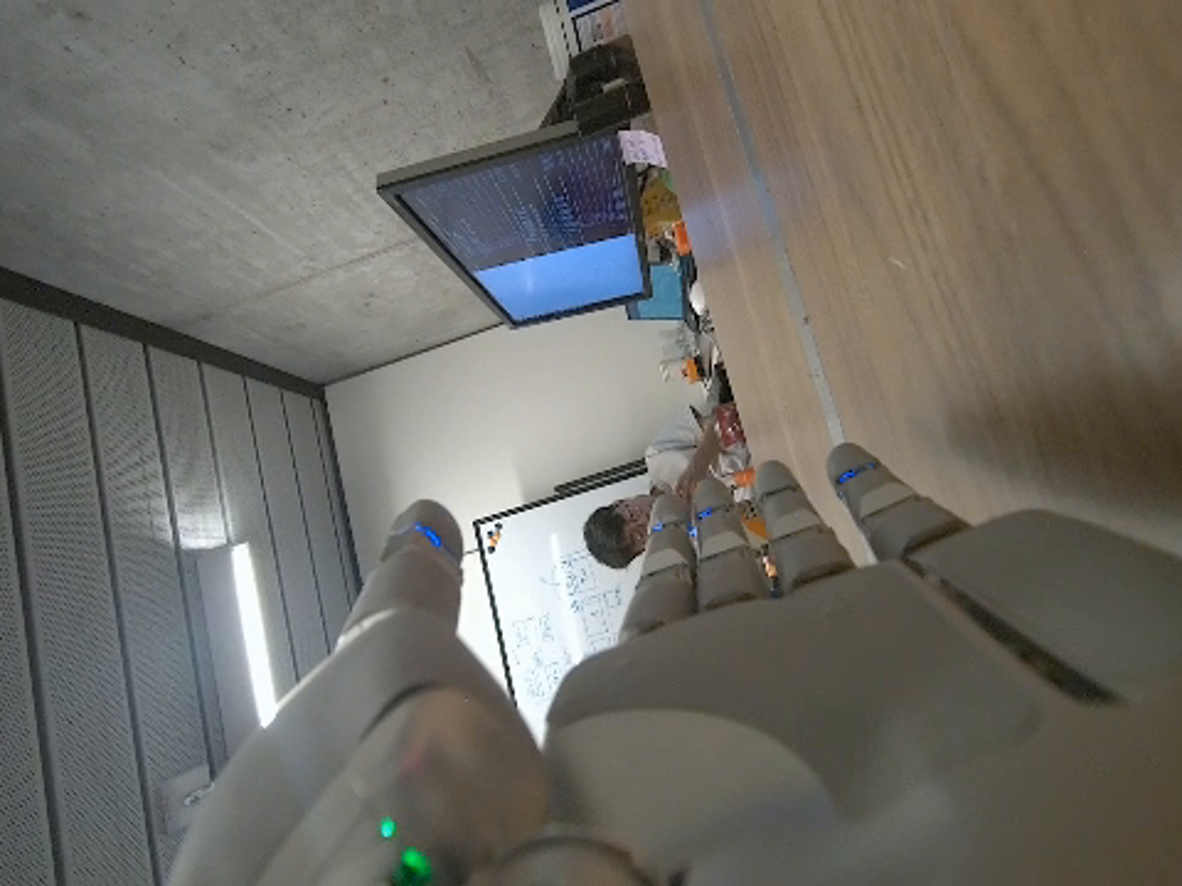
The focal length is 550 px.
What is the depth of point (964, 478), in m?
0.165
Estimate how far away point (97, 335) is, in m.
1.572
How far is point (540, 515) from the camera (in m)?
2.132
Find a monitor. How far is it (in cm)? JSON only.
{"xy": [520, 207], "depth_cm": 89.9}
